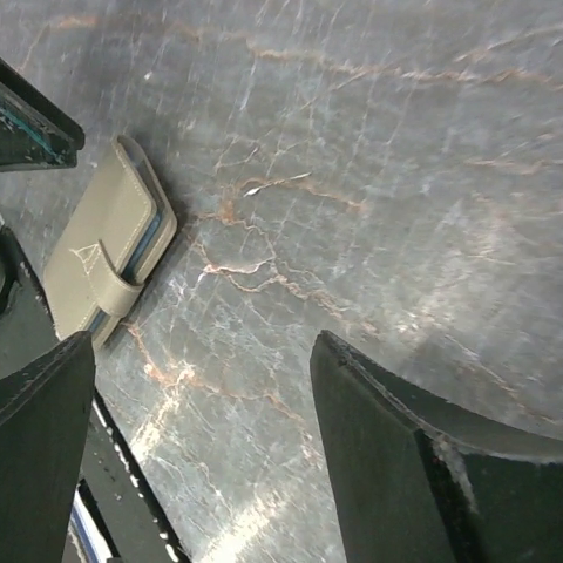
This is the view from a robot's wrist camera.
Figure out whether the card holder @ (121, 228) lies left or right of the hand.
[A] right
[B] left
[B] left
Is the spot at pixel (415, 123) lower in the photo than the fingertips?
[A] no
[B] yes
[A] no
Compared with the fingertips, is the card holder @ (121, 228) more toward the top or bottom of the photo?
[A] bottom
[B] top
[B] top
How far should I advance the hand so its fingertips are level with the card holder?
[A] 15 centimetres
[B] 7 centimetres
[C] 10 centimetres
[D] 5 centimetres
[C] 10 centimetres
